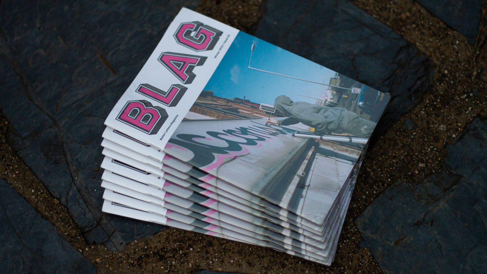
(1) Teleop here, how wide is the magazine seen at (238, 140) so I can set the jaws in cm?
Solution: approximately 19.7 centimetres
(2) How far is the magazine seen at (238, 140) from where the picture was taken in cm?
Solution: approximately 46.6 centimetres
